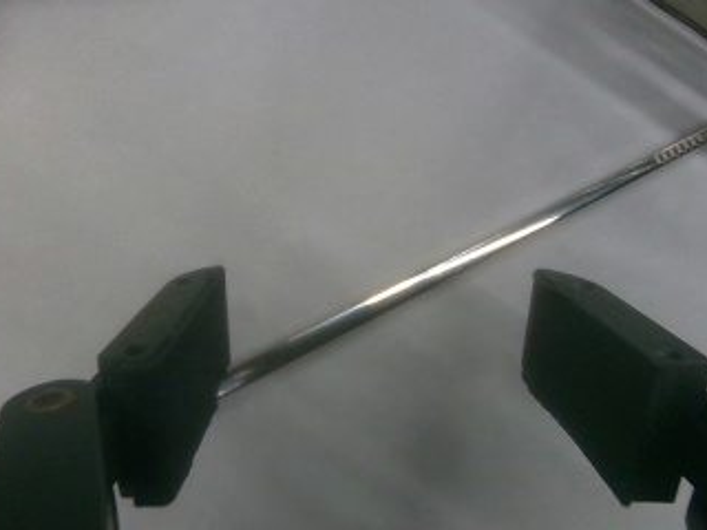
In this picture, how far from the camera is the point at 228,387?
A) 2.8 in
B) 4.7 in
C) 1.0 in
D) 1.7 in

B

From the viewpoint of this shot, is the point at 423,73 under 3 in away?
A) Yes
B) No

B

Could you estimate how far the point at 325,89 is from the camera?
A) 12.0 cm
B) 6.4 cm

A

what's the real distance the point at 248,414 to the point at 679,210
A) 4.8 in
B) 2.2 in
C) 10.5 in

A

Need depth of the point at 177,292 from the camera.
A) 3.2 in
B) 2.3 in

A

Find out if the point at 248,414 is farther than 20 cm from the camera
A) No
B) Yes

A

